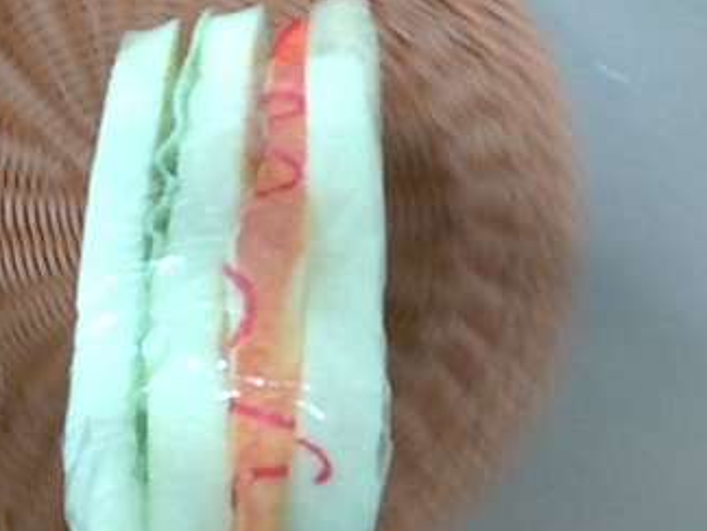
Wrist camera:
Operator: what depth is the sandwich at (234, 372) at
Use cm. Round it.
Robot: 11
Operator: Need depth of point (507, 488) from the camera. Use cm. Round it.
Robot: 36
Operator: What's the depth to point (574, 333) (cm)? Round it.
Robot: 34
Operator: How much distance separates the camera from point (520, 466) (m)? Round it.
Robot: 0.35
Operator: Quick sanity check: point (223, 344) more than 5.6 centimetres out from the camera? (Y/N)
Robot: Y
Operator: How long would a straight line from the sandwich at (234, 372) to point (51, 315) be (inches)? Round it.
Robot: 10
